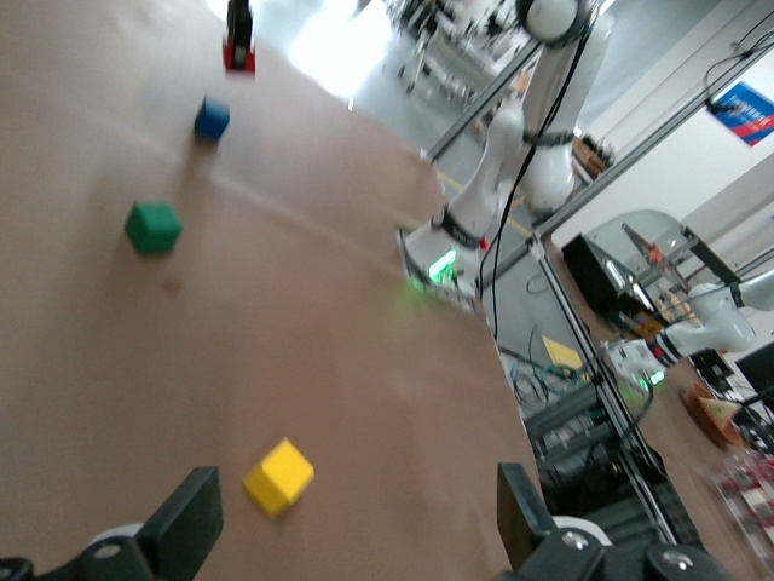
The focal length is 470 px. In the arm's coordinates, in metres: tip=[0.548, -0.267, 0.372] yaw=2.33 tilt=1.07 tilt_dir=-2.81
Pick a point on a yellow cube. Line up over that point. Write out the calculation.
Yellow cube: pixel (278, 481)
Going straight down, the gripper lands: below the picture
Gap right in the picture ≈ 0.117 m
Gap up in the picture ≈ 0.168 m
Picture right, in the arm's axes = (cos(yaw), sin(yaw)) = (cos(2.33), sin(2.33)) = (-0.688, 0.725)
Picture up, in the arm's axes = (-sin(yaw), cos(yaw)) = (-0.725, -0.688)
Move = gap right · picture right + gap up · picture up = 0.117 · (-0.688, 0.725) + 0.168 · (-0.725, -0.688) = (-0.202, -0.031) m
New position = tip + move = (0.548, -0.267) + (-0.202, -0.031) = (0.346, -0.298) m
Distance to move = √((-0.202)² + (-0.031)²) = 0.204 m
Already lined up (within 0.02 m)? 0.204 ≥ 0.02, so no
